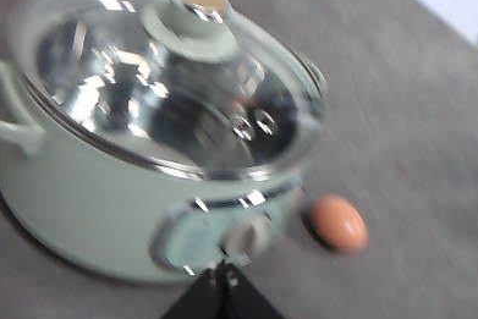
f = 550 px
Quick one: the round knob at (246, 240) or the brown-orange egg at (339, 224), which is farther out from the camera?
Looks like the brown-orange egg.
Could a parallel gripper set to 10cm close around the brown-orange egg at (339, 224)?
yes
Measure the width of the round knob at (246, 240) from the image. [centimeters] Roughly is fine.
Something like 4cm.
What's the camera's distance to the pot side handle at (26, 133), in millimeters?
It's about 341mm away.
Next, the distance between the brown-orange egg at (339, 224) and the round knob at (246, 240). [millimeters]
Approximately 167mm.
